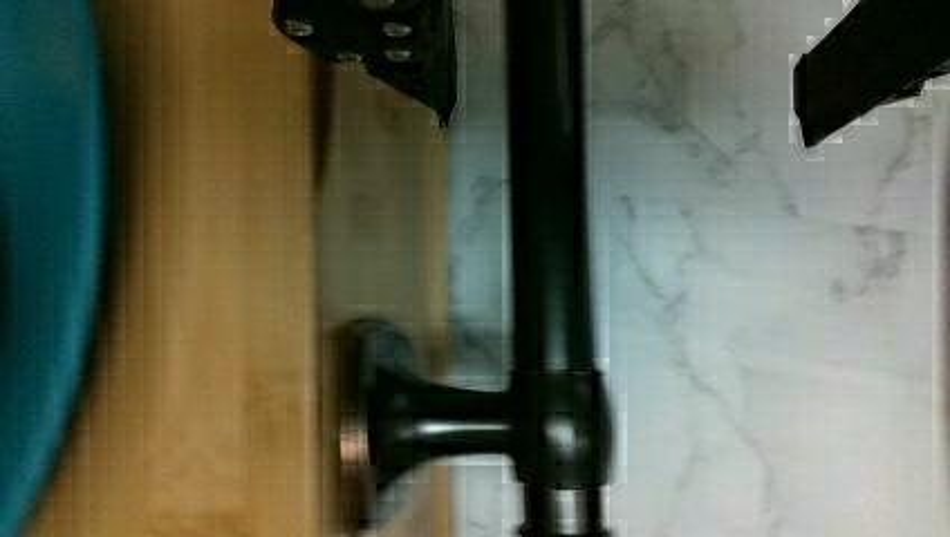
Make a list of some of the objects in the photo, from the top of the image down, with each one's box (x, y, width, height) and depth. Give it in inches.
1. blue plate: [0, 0, 105, 537]; 5.2 in
2. black metal rail: [273, 0, 339, 537]; 6.5 in

